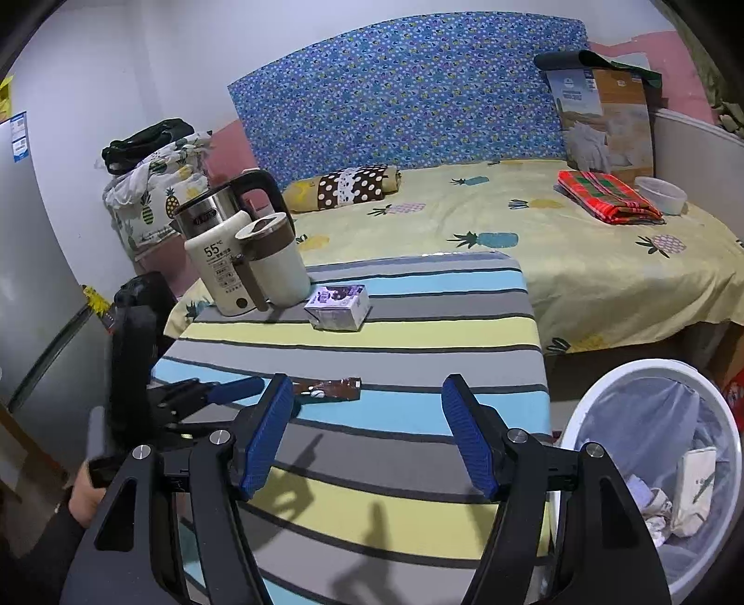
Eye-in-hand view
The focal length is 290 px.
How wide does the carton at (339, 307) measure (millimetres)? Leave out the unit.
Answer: 59
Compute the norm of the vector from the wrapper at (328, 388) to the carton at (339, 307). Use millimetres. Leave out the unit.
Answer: 101
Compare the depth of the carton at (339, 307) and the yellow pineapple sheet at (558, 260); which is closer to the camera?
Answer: carton
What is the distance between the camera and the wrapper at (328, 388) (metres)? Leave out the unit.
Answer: 0.279
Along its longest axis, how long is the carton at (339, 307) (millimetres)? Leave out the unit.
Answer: 84
